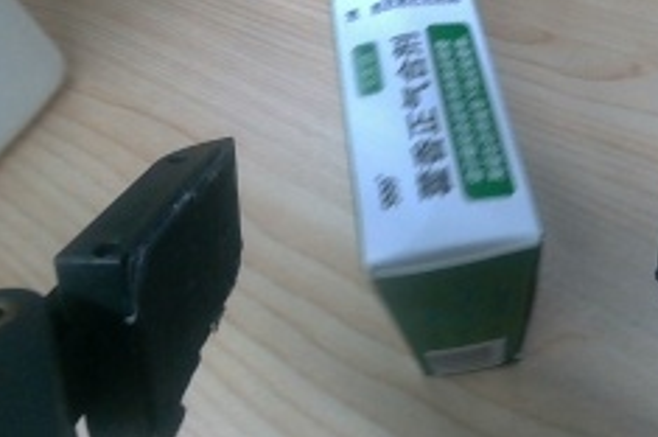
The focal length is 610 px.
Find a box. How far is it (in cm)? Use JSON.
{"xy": [438, 180], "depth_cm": 9.4}
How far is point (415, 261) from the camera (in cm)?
9.0
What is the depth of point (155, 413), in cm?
7.1
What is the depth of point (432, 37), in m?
0.108
